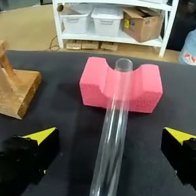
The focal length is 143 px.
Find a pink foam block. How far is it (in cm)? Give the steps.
Pixel: (141, 88)
Edge pixels: (80, 80), (162, 90)
Size in the image = sqrt((162 - 80)^2 + (90 - 80)^2) = 83 px
Actual size: about 8.1 cm
Distance = focal length * actual size / size in the image = 143 * 8.1 / 83 = 14.0 cm
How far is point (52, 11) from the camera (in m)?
2.40
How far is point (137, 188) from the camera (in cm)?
10.1
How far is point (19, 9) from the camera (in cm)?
270.4
